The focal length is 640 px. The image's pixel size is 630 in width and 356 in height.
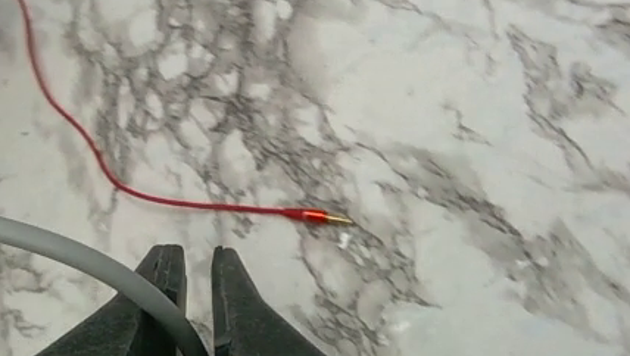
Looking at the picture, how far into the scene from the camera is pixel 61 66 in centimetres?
44.7

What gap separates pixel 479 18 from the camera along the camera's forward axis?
1.262 feet

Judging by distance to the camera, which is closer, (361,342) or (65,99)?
(361,342)

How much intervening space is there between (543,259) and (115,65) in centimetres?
29.7

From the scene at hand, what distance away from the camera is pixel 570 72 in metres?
0.358

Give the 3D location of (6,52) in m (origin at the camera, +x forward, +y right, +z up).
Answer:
(0.468, -0.240, 0.098)

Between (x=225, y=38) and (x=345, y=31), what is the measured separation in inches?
3.13

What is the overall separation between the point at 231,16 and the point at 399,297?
21.9 centimetres

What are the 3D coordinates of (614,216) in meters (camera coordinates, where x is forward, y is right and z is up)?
(0.324, 0.140, -0.019)

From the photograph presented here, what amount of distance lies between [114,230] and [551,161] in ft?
0.814

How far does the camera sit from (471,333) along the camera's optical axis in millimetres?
315

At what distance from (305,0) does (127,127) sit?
143 mm

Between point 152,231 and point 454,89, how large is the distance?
0.192 metres

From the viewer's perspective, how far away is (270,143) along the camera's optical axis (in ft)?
1.251

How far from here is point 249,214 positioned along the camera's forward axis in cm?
36.6

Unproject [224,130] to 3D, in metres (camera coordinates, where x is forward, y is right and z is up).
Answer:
(0.392, -0.057, 0.030)

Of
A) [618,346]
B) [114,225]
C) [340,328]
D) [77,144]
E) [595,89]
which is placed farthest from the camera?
[77,144]

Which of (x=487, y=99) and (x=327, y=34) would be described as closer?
(x=487, y=99)

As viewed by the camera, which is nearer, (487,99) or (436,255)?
(436,255)

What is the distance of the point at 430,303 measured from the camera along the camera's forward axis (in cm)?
32.4

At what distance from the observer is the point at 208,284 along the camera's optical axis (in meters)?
0.113

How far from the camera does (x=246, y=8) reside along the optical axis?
42.8 cm

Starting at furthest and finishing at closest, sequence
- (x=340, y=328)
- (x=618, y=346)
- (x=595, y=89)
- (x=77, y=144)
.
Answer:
1. (x=77, y=144)
2. (x=595, y=89)
3. (x=340, y=328)
4. (x=618, y=346)
